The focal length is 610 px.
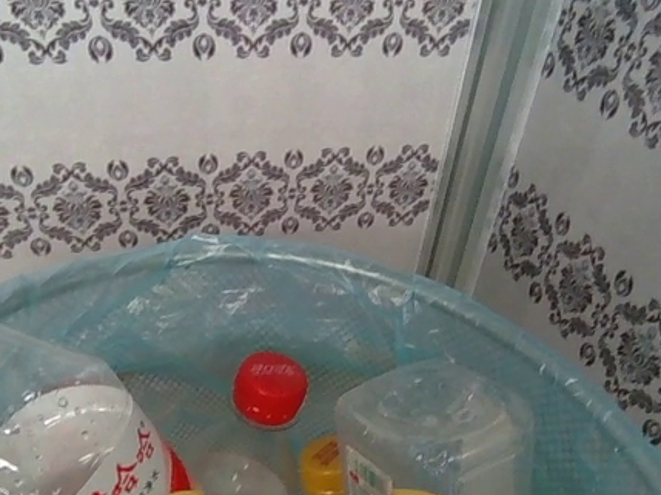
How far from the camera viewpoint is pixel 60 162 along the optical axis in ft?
1.26

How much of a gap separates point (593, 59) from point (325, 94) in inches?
6.27

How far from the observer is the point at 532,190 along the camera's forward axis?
0.41m

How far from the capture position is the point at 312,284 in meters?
0.25

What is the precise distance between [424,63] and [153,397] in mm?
279

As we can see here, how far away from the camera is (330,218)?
0.47m

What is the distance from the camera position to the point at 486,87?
408 millimetres

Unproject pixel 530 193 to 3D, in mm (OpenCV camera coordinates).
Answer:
(133, -35, 417)

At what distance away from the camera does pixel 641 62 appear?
0.32 m

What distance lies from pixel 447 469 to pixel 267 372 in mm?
87

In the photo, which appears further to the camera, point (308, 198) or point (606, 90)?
point (308, 198)

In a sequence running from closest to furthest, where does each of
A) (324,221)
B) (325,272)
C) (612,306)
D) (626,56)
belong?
(325,272) < (626,56) < (612,306) < (324,221)

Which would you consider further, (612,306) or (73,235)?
(73,235)

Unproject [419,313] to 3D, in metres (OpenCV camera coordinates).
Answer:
(0.035, 0.027, 0.243)

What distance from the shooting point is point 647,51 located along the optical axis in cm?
31.5

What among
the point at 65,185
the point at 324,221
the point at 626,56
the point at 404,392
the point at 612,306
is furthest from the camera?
the point at 324,221

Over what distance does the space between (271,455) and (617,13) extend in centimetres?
28.5

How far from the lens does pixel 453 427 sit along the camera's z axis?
20.7 cm

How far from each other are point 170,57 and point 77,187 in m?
0.11

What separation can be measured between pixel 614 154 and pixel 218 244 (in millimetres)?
228

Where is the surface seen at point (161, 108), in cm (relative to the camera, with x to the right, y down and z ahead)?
(-10.7, -8.7, 38.2)

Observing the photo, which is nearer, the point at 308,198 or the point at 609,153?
the point at 609,153

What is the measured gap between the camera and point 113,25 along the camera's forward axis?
0.35 meters
